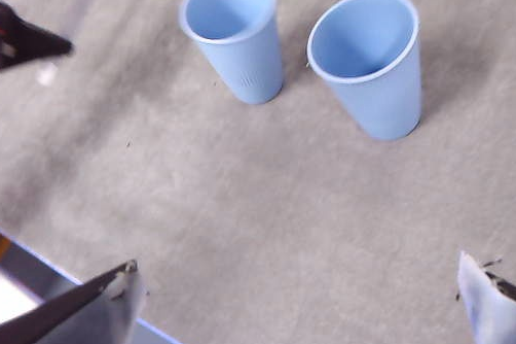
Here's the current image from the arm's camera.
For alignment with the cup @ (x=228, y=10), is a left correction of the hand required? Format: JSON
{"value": true}

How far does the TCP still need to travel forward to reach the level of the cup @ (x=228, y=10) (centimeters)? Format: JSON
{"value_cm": 35.7}

